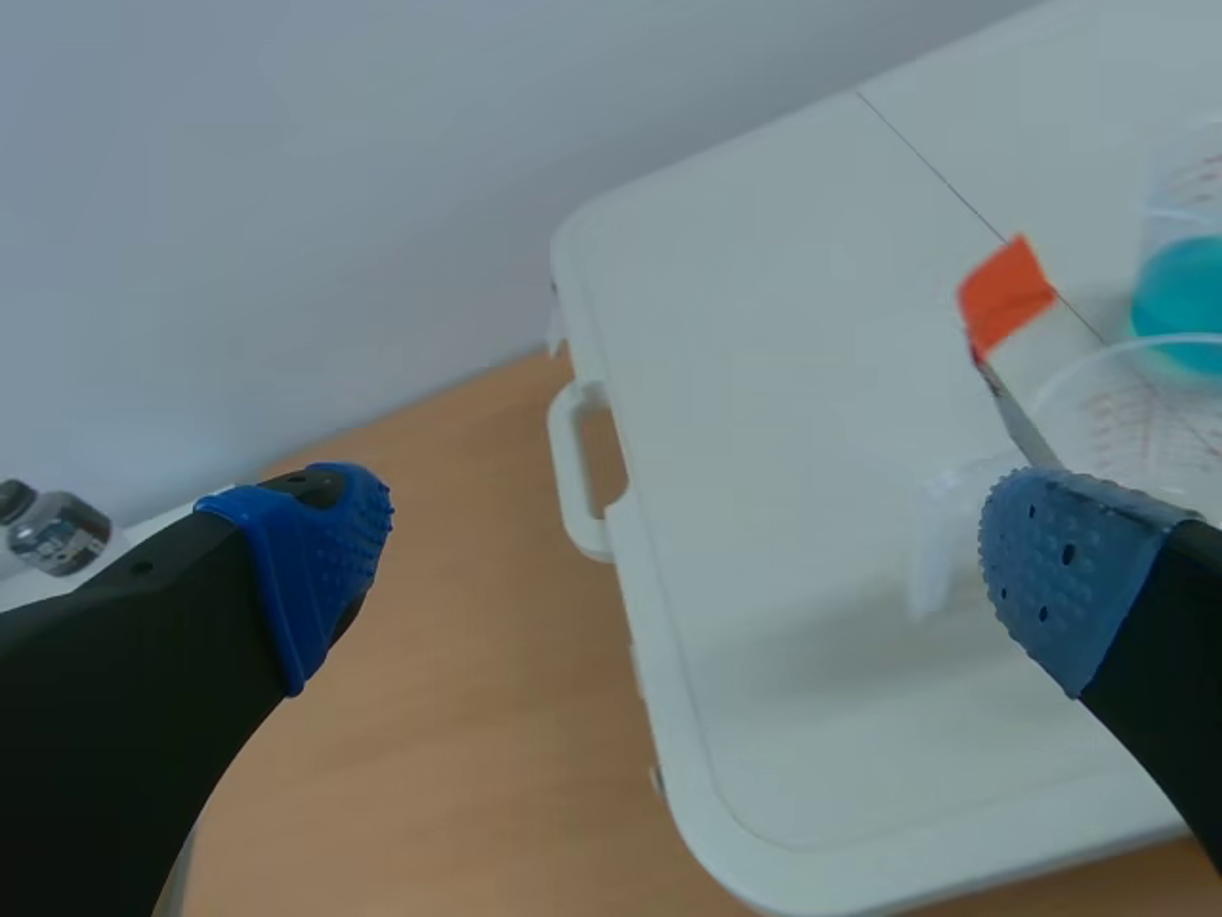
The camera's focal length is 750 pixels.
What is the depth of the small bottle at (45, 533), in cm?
64.9
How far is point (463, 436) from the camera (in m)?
0.830
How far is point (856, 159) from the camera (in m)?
0.522
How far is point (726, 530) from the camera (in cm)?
37.2
